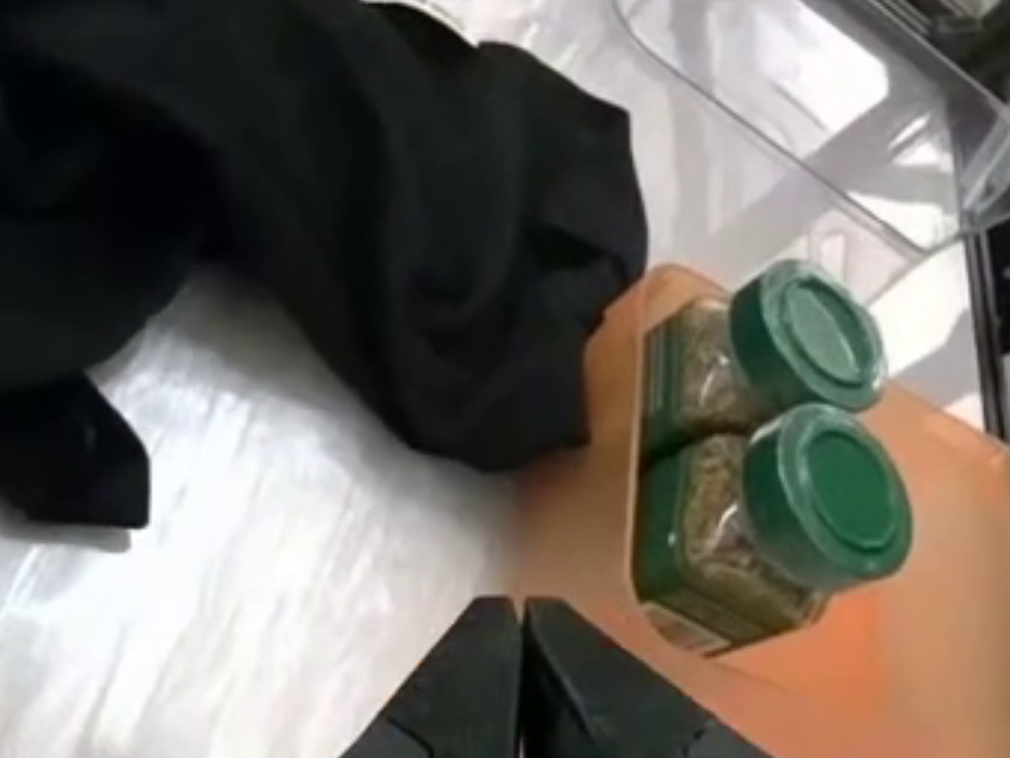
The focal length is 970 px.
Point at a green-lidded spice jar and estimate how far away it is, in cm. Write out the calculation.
Pixel: (770, 512)
Opposite edges: (634, 571), (902, 484)
Span in the image = √((902 - 634)² + (571 - 484)²) = 282 px
Real span ≈ 6.9 cm
Depth = focal length · real span / span in the image = 970 · 6.9 / 282 = 23.7 cm
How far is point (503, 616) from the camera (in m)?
0.099
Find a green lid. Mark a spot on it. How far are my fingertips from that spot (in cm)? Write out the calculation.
Where the fingertips would meet: pixel (526, 646), depth ≈ 11.0 cm
Green lid: pixel (830, 512), depth ≈ 22.1 cm
Ahead = object depth - fingertip depth = 22.1 - 11.0 = 11.1 cm
Right of the fingertips ≈ 8.0 cm
Down from the fingertips ≈ -1.1 cm
Distance = √(ahead² + right² + down²) = √(11.1² + 8.0² + (-1.1)²) = 13.7 cm
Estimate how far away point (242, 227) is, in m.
0.257
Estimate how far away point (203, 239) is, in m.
0.266
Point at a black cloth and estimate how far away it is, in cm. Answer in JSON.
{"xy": [51, 114], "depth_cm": 24.0}
